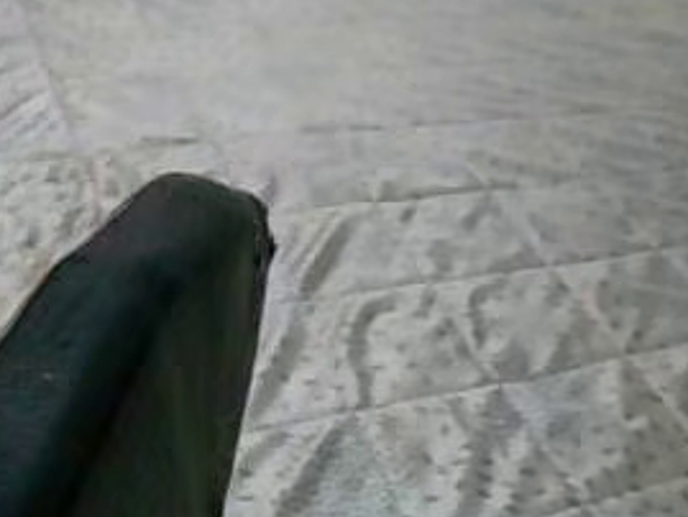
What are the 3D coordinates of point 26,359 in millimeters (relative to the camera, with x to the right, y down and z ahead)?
(-20, 6, 70)

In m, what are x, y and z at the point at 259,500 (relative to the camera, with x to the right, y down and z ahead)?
(-0.041, 0.124, 0.568)

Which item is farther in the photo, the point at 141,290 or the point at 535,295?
the point at 535,295

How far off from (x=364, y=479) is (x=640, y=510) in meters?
0.154

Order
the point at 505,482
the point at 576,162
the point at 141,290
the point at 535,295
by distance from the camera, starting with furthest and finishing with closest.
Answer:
1. the point at 576,162
2. the point at 535,295
3. the point at 505,482
4. the point at 141,290

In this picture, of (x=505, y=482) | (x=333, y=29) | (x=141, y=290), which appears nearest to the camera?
(x=141, y=290)

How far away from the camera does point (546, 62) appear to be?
3.198 ft

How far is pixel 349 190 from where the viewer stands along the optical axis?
0.782m

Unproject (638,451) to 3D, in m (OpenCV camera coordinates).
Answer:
(0.174, 0.114, 0.613)

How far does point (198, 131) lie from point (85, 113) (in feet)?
0.282

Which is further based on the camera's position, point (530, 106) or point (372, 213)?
point (530, 106)

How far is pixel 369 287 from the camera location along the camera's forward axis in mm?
703

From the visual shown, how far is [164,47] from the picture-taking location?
36.28 inches

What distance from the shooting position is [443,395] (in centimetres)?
63.4

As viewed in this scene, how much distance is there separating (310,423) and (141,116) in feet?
1.095

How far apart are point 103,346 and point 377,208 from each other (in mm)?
700

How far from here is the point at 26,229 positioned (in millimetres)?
719

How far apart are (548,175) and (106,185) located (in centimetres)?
33.5

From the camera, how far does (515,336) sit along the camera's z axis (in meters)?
0.678

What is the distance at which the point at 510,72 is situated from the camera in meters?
0.949

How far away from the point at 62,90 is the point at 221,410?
2.625 ft

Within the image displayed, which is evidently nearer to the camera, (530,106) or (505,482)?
(505,482)

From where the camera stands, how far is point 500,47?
3.240ft
